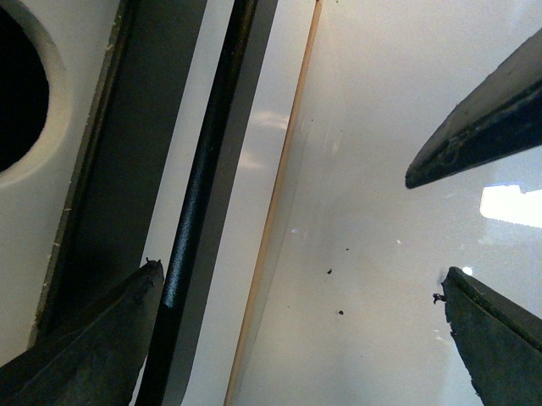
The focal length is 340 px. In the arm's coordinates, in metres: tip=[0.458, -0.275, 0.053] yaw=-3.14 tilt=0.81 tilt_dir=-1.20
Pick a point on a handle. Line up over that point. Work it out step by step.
Handle: at (198, 204)
Going straight down, the gripper lands at: (351, 282)
Gap right in the image ~ -0.017 m
Gap up in the image ~ 0.017 m
Image right, in the arm's axes = (cos(yaw), sin(yaw)) = (cos(-3.14), sin(-3.14)) = (-1.000, -0.002)
Image up, in the arm's axes = (-sin(yaw), cos(yaw)) = (0.002, -1.000)
Move = gap right * image right + gap up * image up = -0.017 * (-1.000, -0.002) + 0.017 * (0.002, -1.000) = (0.017, -0.017) m
Target = tip + move = (0.458, -0.275) + (0.017, -0.017) = (0.475, -0.292) m
Length of the move = sqrt(0.017**2 + (-0.017)**2) = 0.024 m
Already lined up (within 0.02 m)? 0.024 >= 0.02, so no
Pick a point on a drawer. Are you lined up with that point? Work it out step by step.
Drawer: at (43, 253)
Going straight down, the gripper lands at: (351, 282)
Gap right in the image ~ -0.057 m
Gap up in the image ~ 0.004 m
Image right, in the arm's axes = (cos(yaw), sin(yaw)) = (cos(-3.14), sin(-3.14)) = (-1.000, -0.002)
Image up, in the arm's axes = (-sin(yaw), cos(yaw)) = (0.002, -1.000)
Move = gap right * image right + gap up * image up = -0.057 * (-1.000, -0.002) + 0.004 * (0.002, -1.000) = (0.057, -0.004) m
Target = tip + move = (0.458, -0.275) + (0.057, -0.004) = (0.515, -0.279) m
Length of the move = sqrt(0.057**2 + (-0.004)**2) = 0.057 m
Lined up (within 0.02 m)? 0.057 >= 0.02, so no
